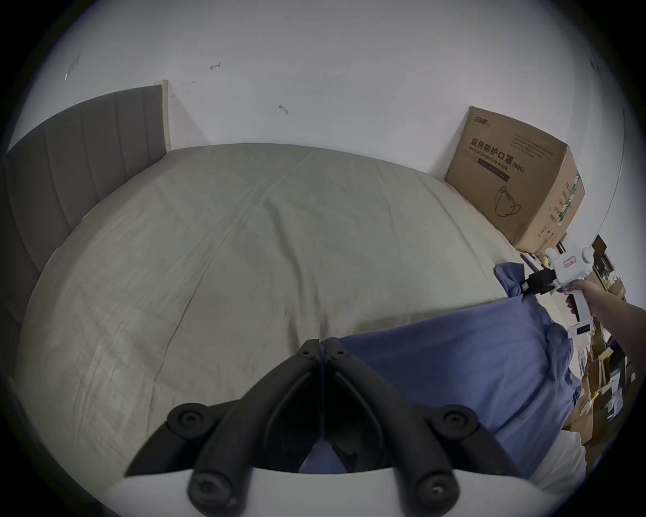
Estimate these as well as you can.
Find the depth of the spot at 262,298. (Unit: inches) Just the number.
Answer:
8.0
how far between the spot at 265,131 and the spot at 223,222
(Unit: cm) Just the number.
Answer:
68.2
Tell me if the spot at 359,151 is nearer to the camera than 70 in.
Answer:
yes
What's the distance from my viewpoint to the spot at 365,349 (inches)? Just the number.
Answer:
5.9
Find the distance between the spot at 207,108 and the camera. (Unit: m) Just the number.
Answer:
0.579
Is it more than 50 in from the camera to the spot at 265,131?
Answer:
no
